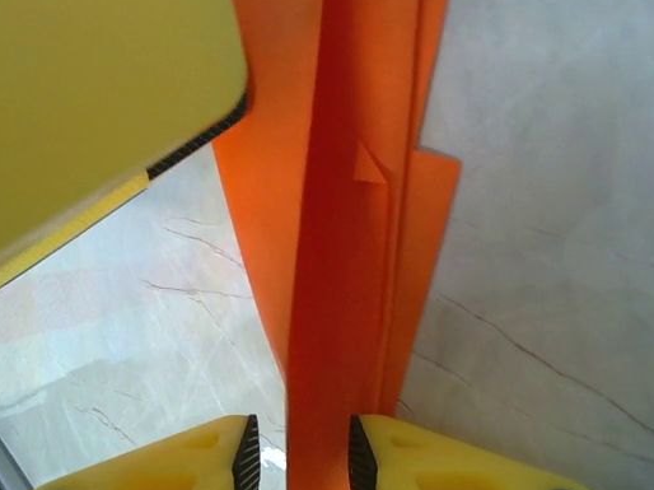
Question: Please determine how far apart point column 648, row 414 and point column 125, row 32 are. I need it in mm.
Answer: Just about 73 mm.

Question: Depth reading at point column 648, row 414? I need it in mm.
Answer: Depth: 65 mm.

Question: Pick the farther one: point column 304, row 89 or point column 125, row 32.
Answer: Point column 304, row 89.

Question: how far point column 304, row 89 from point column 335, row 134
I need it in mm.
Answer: It's about 10 mm.

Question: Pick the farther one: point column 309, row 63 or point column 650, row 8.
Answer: Point column 309, row 63 is more distant.

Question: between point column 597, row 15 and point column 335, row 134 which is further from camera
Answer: Point column 335, row 134, it's more distant.

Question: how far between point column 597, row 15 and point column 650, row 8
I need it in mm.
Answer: Around 5 mm, point to point.

